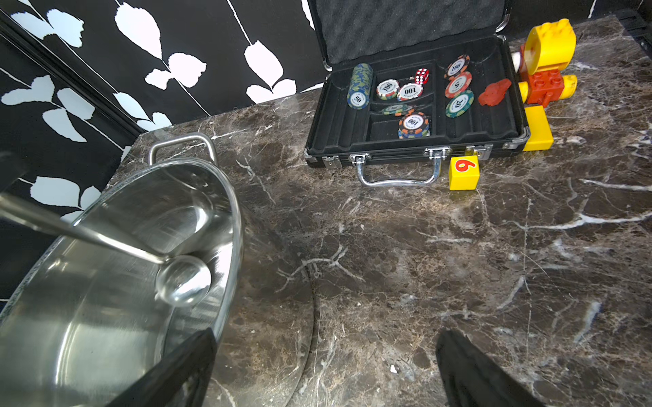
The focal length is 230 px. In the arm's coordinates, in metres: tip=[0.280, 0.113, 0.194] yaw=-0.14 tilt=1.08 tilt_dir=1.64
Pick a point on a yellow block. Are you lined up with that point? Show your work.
Yellow block: at (465, 167)
Going straight down, the gripper lands at: (385, 357)
Error right in the picture ~ 0.120 m
Error up in the picture ~ 0.172 m
Picture right, in the arm's axes = (cos(yaw), sin(yaw)) = (cos(-0.14), sin(-0.14)) = (0.990, -0.140)
Picture up, in the arm's axes = (-sin(yaw), cos(yaw)) = (0.140, 0.990)
Move = error right * picture right + error up * picture up = 0.120 * (0.990, -0.140) + 0.172 * (0.140, 0.990) = (0.143, 0.153) m
Target = tip + move = (0.280, 0.113) + (0.143, 0.153) = (0.423, 0.266) m
Length of the move = sqrt(0.143**2 + 0.153**2) = 0.209 m
Lined up (within 0.02 m)? 0.209 >= 0.02, so no
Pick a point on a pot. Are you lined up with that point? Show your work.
Pot: at (89, 328)
Going straight down, the gripper lands at: (385, 357)
Error right in the picture ~ -0.302 m
Error up in the picture ~ 0.022 m
Picture right, in the arm's axes = (cos(yaw), sin(yaw)) = (cos(-0.14), sin(-0.14)) = (0.990, -0.140)
Picture up, in the arm's axes = (-sin(yaw), cos(yaw)) = (0.140, 0.990)
Move = error right * picture right + error up * picture up = -0.302 * (0.990, -0.140) + 0.022 * (0.140, 0.990) = (-0.296, 0.064) m
Target = tip + move = (0.280, 0.113) + (-0.296, 0.064) = (-0.016, 0.177) m
Length of the move = sqrt((-0.296)**2 + 0.064**2) = 0.303 m
Lined up (within 0.02 m)? 0.303 >= 0.02, so no
